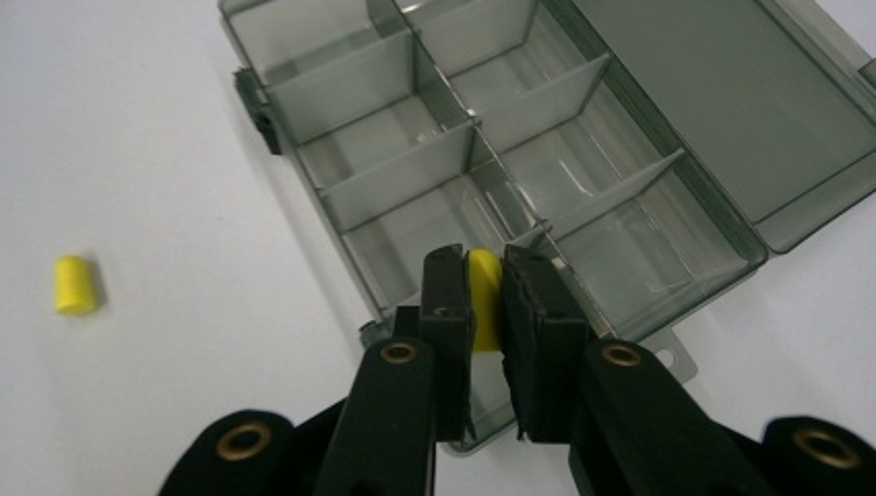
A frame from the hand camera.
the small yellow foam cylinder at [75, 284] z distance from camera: 179 mm.
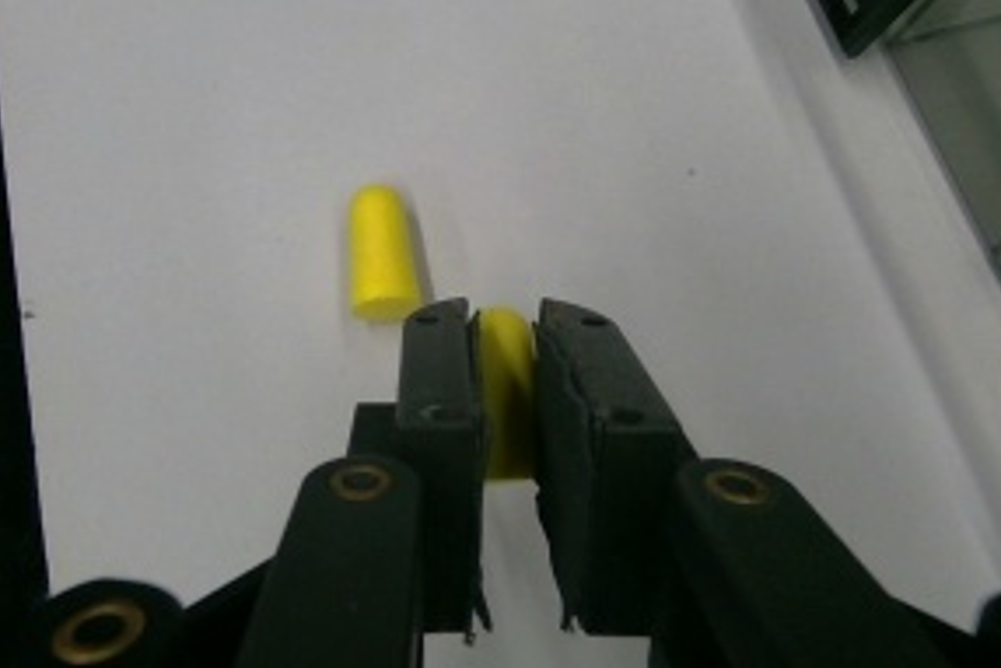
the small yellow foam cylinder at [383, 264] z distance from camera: 132 mm.
